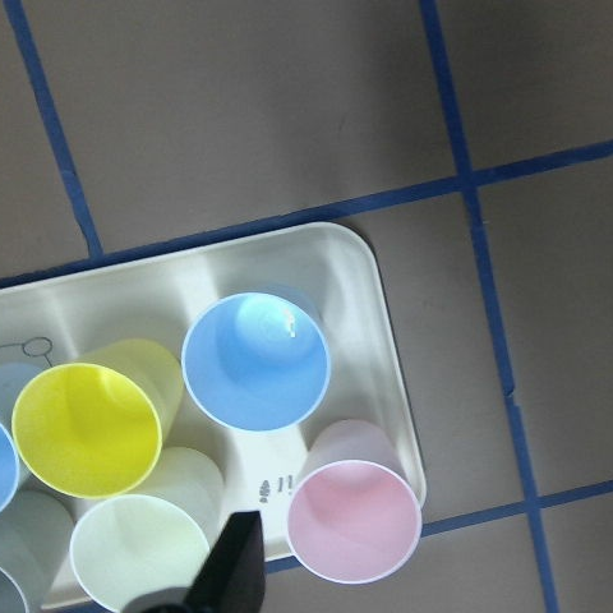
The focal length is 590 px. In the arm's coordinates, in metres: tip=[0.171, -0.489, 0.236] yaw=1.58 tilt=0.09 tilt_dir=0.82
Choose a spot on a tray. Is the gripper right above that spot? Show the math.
Tray: at (46, 322)
Spot straight below the gripper: (391, 332)
Gap right in the picture ≈ -0.220 m
Gap up in the picture ≈ 0.014 m
Picture right, in the arm's axes = (cos(yaw), sin(yaw)) = (cos(1.58), sin(1.58)) = (-0.009, 1.000)
Picture up, in the arm's axes = (-sin(yaw), cos(yaw)) = (-1.000, -0.009)
Move = gap right × picture right + gap up × picture up = -0.220 × (-0.009, 1.000) + 0.014 × (-1.000, -0.009) = (-0.012, -0.220) m
Target = tip + move = (0.171, -0.489) + (-0.012, -0.220) = (0.159, -0.709) m
Length of the move = √((-0.012)² + (-0.220)²) = 0.220 m
Lined up (within 0.02 m)? 0.220 ≥ 0.02, so no
